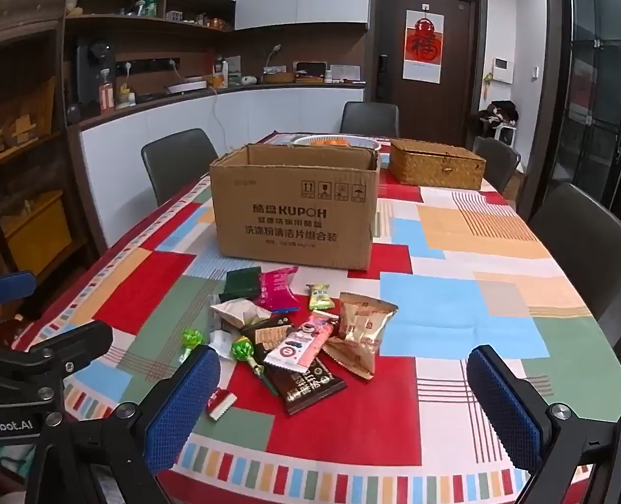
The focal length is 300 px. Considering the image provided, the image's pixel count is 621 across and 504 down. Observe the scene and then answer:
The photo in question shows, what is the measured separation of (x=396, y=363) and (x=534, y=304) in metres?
0.25

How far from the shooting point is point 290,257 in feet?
1.45

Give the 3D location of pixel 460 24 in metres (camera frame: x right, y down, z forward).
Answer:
(1.224, -2.015, 1.803)

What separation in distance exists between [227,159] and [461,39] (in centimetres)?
264.1

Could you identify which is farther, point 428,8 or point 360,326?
point 428,8

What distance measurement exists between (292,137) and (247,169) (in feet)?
3.43

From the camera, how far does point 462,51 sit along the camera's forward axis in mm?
1942

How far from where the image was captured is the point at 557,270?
41.1 cm

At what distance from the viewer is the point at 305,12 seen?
1.68 metres

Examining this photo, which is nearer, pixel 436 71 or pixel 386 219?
pixel 386 219

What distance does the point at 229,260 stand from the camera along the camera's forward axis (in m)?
0.47

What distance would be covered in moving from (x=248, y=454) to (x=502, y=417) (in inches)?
8.77

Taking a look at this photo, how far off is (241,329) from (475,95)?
2.62 meters

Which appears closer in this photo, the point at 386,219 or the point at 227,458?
the point at 227,458

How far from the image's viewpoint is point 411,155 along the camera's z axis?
0.71 meters

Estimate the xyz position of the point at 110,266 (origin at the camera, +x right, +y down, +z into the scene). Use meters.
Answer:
(-0.363, 0.024, 0.454)

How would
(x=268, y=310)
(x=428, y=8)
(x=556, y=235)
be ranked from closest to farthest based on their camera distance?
(x=268, y=310), (x=556, y=235), (x=428, y=8)

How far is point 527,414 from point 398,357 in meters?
0.26

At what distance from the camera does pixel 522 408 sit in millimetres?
61

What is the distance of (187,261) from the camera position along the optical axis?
469mm

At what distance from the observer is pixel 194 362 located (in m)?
0.10

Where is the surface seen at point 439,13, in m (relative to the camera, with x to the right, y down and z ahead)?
(1.035, -2.084, 1.801)

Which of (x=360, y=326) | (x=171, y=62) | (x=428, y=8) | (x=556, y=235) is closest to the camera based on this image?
(x=360, y=326)
